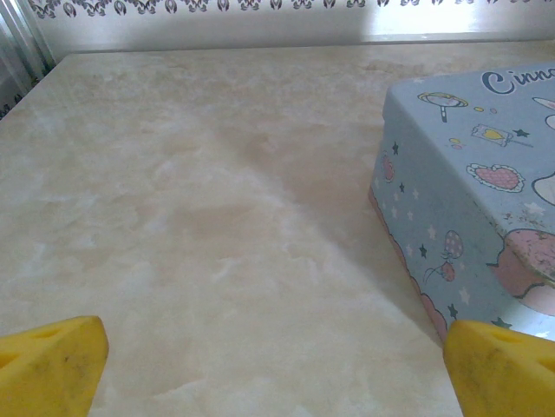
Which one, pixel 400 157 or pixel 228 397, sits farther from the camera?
pixel 400 157

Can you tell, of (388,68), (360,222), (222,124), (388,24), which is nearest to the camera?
(360,222)

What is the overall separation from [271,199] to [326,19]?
0.277m

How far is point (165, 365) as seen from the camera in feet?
0.519

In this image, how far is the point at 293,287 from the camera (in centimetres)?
18.4

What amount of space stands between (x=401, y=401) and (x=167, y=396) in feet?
0.333

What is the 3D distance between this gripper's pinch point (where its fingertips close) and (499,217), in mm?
85

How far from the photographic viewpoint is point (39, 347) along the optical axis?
2.84 inches

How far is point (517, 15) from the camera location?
38.3cm

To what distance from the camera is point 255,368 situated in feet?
0.511

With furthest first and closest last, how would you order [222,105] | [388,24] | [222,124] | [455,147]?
1. [388,24]
2. [222,105]
3. [222,124]
4. [455,147]

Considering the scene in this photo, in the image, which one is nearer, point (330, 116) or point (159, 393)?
point (159, 393)

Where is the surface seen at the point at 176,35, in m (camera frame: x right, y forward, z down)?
(-0.116, 0.410, -0.213)

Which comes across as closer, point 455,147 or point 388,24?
point 455,147

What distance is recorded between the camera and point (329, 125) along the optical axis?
28.6cm

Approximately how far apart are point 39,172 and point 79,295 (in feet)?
0.425

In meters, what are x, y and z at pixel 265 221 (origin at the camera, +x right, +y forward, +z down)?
(-0.004, 0.216, 0.007)

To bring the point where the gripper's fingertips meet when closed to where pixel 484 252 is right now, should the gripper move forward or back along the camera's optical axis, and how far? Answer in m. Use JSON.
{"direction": "forward", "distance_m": 0.027}

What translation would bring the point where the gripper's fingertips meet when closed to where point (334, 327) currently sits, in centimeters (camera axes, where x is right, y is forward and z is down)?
(3.0, 7.4, 2.3)

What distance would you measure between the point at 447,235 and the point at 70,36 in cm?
47.5

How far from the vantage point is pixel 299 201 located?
22.7cm

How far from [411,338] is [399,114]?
109mm

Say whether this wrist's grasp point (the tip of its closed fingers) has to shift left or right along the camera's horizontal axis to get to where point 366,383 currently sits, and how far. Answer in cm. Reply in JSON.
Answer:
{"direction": "right", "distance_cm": 4.1}

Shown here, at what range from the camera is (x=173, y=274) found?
0.631 ft

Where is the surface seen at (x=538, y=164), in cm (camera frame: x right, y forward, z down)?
(10.5, 13.2, -1.8)

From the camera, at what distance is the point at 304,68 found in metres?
0.361

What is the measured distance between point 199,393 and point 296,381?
43 millimetres
